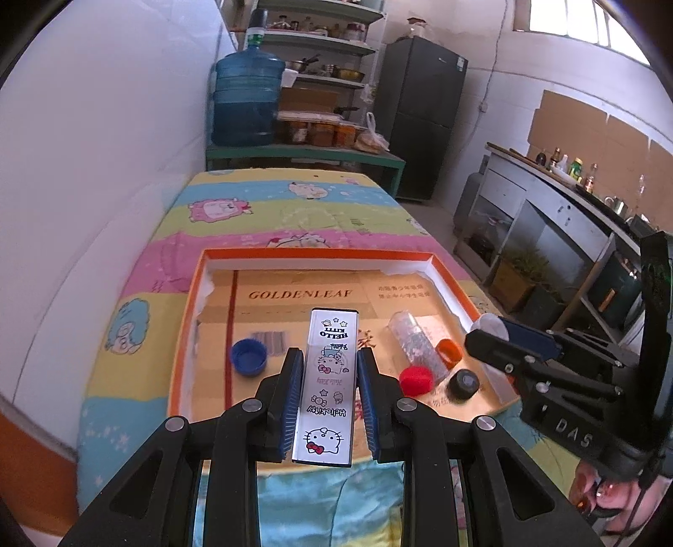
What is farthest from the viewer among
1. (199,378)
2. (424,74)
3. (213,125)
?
(424,74)

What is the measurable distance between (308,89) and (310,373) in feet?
3.720

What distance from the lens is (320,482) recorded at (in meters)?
0.144

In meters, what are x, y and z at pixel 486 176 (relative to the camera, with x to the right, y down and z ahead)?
(0.894, -0.643, 1.205)

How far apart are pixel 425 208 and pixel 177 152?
2104 millimetres

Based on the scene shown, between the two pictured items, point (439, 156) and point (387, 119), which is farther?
point (439, 156)

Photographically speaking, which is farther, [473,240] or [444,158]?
[444,158]

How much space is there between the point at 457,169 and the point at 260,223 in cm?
221.7

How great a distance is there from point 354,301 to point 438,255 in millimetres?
216

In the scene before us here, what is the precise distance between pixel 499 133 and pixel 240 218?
2.137 meters

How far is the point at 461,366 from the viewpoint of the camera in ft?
0.788

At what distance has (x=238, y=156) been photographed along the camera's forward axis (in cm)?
82.7

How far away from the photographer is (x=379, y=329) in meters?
0.259

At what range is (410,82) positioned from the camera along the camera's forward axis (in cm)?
144.4

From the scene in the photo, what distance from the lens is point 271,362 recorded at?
0.211m

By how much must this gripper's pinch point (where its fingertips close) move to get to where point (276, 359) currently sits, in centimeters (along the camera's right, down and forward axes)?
(-4.6, 2.6, 8.3)

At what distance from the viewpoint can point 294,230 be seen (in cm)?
39.3

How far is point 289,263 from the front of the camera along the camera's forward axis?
0.996ft

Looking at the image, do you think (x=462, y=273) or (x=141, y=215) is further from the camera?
(x=462, y=273)

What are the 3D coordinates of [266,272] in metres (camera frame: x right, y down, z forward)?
(-0.077, -0.019, 0.302)

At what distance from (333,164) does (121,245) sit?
166.5cm

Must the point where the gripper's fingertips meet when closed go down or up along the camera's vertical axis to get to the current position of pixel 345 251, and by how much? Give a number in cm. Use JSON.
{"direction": "up", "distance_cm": 7.9}

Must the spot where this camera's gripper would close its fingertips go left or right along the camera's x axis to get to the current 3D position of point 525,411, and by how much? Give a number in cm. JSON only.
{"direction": "right", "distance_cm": 8.9}

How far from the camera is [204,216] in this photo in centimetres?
39.7

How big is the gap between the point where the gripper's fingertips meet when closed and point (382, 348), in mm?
124

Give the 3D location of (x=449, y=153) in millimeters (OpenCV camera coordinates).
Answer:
(1096, -1251, 1993)

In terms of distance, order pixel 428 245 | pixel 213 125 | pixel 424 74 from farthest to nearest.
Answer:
pixel 424 74 → pixel 213 125 → pixel 428 245
